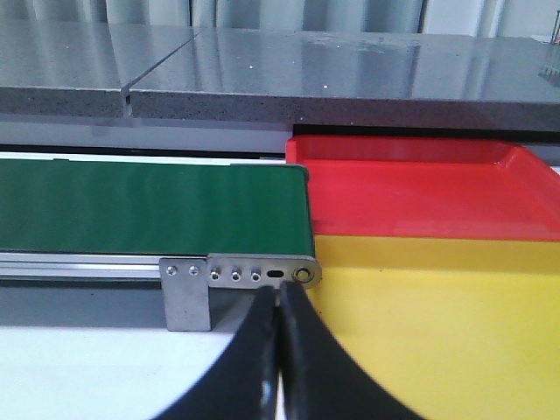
By how much, and which way, is the yellow tray at pixel (450,321) off to the side of the gripper? It comes to 13.2 centimeters to the right.
Check the wrist cam and decide if the hand goes up or down to aim at the yellow tray at pixel (450,321). Head down to aim at the yellow tray at pixel (450,321).
What's the range from the camera to the yellow tray at pixel (450,321)? Maybe 34.4 centimeters.
